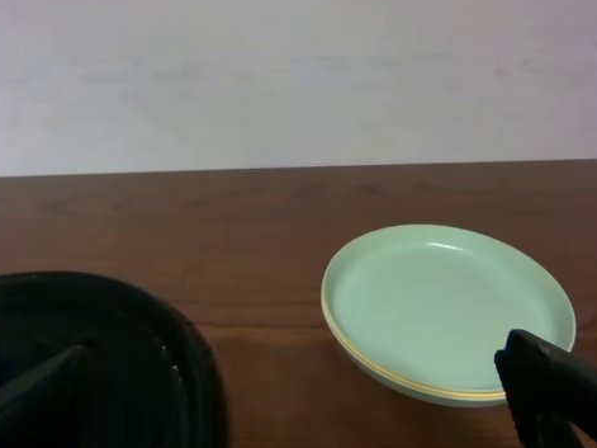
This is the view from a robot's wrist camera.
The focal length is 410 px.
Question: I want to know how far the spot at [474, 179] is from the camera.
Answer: 56.5 cm

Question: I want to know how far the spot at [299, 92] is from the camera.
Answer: 56.1 cm

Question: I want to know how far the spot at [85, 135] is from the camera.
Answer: 58.2 cm

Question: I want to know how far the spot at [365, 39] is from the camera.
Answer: 53.2 cm

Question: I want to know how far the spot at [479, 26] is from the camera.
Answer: 53.0 cm

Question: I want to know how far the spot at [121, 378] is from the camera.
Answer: 28.5 cm

